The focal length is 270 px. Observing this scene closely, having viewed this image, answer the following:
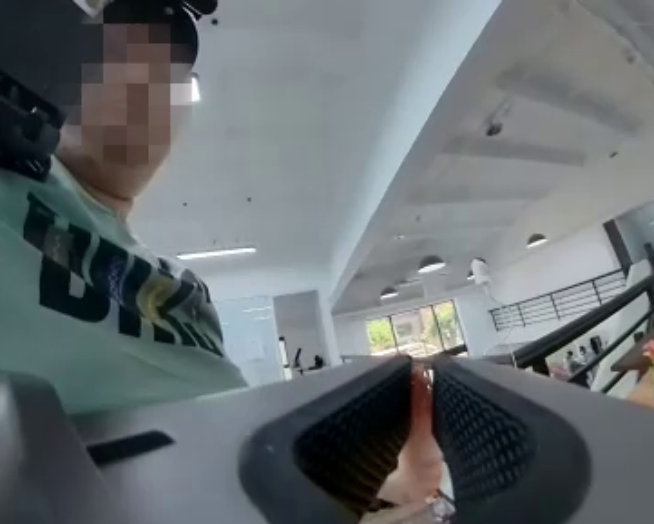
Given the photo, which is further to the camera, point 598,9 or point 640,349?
point 598,9

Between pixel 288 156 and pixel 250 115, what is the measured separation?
2.896ft

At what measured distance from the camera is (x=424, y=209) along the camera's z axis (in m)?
5.241

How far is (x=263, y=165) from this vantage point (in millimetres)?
3938

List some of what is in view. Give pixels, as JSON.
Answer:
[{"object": "pinkish-orange shrimp", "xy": [412, 456]}]

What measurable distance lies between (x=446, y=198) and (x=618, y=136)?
165.48 inches

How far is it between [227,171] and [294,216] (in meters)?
1.879

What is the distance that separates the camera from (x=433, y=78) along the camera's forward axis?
1.048m

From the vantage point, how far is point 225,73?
7.951 ft

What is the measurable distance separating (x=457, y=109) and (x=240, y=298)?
17.260 ft

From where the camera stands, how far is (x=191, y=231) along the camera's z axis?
5624mm

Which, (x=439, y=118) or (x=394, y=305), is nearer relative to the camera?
(x=439, y=118)

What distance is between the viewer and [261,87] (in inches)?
103.96

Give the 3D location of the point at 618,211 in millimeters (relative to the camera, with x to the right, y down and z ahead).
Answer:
(6630, -1050, 3857)

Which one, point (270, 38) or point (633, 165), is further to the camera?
point (633, 165)

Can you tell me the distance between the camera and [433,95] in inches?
41.69

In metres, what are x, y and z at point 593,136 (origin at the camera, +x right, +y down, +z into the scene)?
(5.033, -2.453, 3.259)

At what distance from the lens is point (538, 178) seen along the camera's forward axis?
470.6cm
